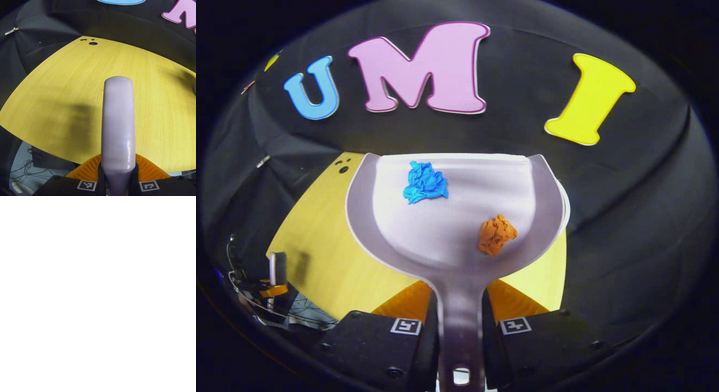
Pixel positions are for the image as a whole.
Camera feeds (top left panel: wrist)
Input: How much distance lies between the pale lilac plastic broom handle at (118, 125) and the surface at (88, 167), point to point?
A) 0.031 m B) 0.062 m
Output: B)
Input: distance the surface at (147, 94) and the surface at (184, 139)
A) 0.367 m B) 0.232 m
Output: B)
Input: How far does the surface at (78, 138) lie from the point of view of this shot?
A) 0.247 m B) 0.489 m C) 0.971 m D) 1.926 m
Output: A)
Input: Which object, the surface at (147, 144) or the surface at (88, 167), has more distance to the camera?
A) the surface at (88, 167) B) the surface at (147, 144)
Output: B)
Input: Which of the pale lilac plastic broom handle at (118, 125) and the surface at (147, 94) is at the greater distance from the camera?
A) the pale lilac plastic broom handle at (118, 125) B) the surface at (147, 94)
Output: B)
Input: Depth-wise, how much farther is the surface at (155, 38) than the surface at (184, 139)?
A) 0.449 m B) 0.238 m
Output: B)
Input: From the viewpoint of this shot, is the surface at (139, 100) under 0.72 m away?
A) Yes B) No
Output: A)
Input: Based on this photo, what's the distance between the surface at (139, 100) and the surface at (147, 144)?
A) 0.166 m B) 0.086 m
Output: A)
